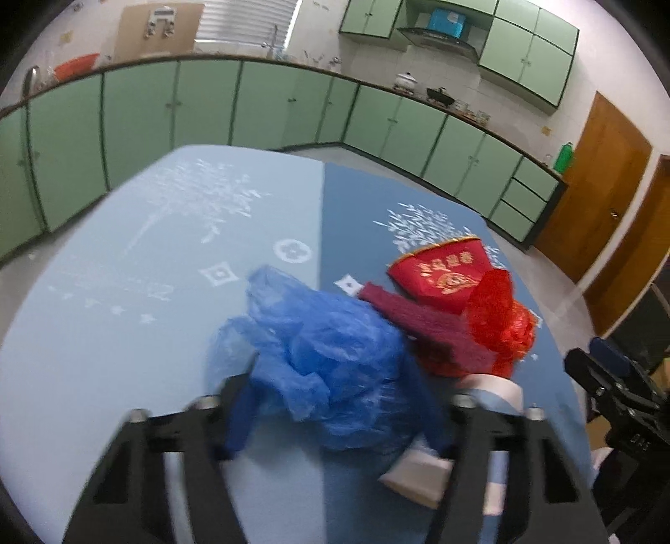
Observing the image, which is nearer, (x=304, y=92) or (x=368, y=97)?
(x=304, y=92)

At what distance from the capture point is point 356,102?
6.818ft

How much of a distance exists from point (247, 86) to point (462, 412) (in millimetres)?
1843

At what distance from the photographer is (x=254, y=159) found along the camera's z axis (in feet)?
1.142

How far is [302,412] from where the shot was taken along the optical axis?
0.090 metres

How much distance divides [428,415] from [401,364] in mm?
31

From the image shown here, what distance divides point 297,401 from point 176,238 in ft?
0.603

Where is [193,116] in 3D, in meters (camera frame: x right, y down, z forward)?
(-0.831, -0.986, 1.098)

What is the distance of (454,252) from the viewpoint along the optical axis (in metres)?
0.213

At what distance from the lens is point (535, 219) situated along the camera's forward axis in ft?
5.322

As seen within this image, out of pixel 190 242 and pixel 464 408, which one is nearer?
pixel 464 408

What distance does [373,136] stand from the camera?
218.3cm

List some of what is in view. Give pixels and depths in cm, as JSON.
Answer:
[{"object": "crumpled blue plastic bag", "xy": [331, 360], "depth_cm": 9.3}, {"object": "blue table cloth", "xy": [147, 272], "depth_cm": 15.9}, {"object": "red paper cup", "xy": [444, 272], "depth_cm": 20.9}, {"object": "red plastic bag", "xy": [498, 322], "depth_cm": 12.2}, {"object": "white-and-blue paper cup", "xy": [436, 473], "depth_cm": 8.4}]

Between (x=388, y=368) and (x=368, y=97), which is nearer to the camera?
(x=388, y=368)

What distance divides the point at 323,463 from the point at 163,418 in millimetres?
82

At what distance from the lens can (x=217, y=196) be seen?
25.3 cm

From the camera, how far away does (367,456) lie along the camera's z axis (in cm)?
11.5

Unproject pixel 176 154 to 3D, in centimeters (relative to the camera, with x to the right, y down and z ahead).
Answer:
(-25.8, -21.1, 31.8)
